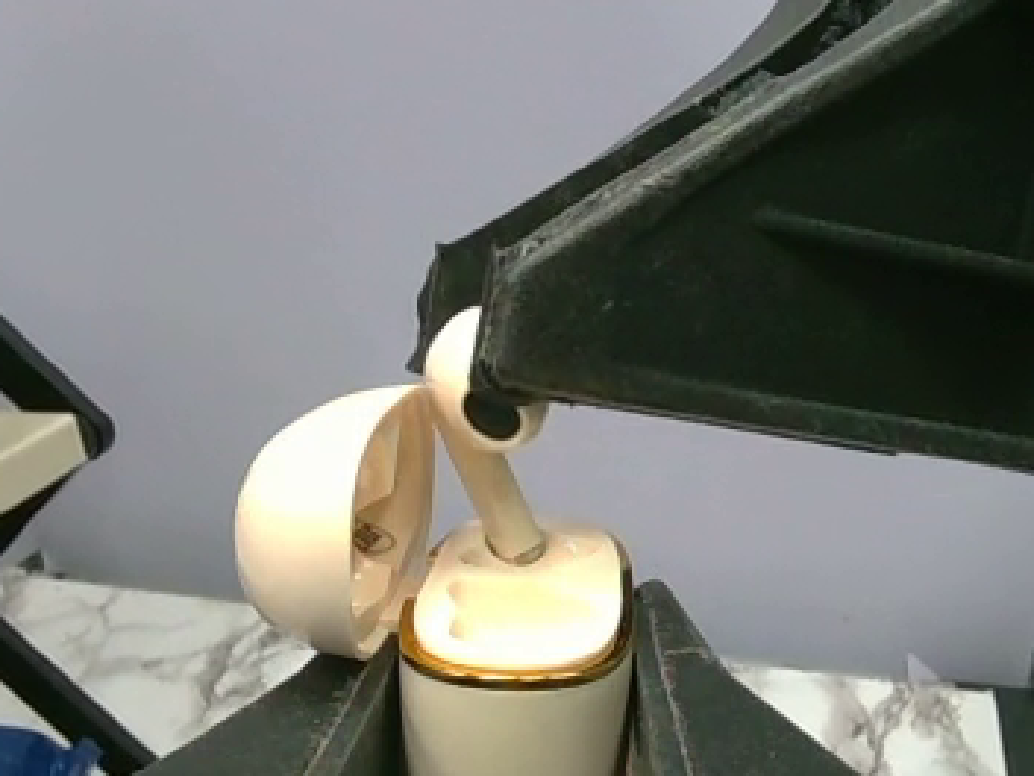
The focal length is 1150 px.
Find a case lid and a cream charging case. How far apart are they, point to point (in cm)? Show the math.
Case lid: at (342, 489), depth ~ 10.5 cm
Cream charging case: at (512, 651), depth ~ 10.5 cm
Gap in the image plane ~ 2.1 cm
Depth gap = 10.5 - 10.5 = 0.0 cm
Total distance = sqrt(gap in the image plane**2 + depth gap**2) = sqrt(2.1**2 + 0.0**2) = 2.1 cm
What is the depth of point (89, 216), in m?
0.784
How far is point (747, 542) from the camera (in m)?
0.762
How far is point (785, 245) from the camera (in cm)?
13.0
